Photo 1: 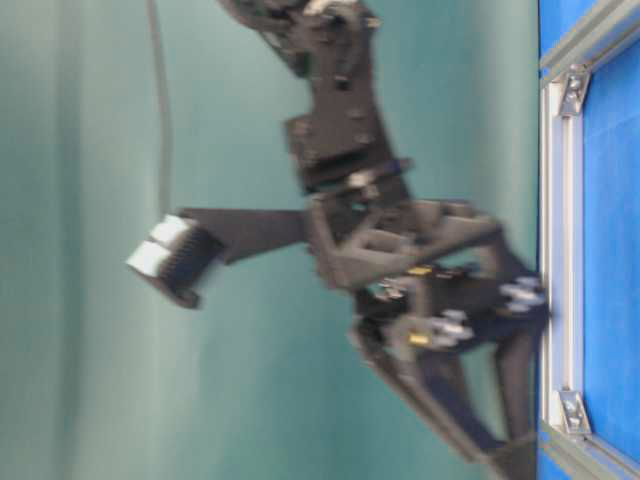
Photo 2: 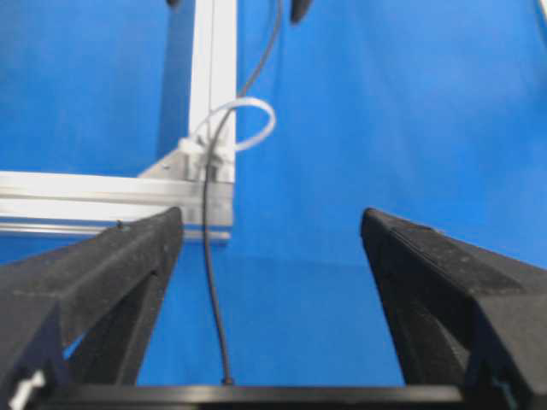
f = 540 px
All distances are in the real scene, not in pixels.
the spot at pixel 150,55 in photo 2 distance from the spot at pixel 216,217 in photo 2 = 161 mm
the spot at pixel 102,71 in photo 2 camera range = 395 mm
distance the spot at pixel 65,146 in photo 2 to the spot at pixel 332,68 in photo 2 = 213 mm
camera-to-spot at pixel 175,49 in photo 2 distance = 416 mm
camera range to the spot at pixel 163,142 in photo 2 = 374 mm
